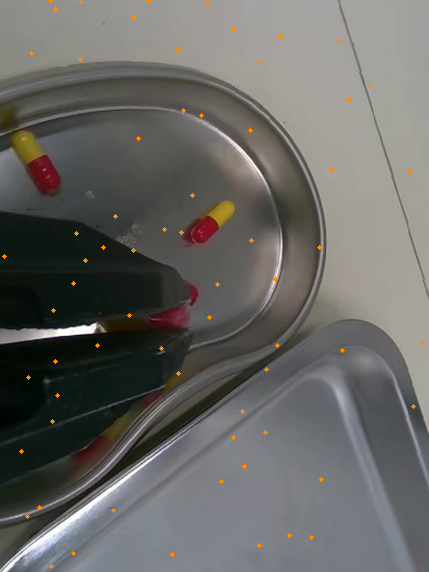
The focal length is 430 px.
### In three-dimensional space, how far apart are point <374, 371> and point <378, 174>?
Approximately 0.101 m

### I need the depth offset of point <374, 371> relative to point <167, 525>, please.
Approximately 0.031 m

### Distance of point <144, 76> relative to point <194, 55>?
Approximately 0.038 m

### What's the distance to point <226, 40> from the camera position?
Approximately 0.172 m

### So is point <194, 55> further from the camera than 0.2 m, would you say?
Nope

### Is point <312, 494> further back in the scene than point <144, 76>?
Yep

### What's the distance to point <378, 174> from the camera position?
Approximately 0.221 m

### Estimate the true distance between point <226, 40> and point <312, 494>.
Approximately 0.207 m

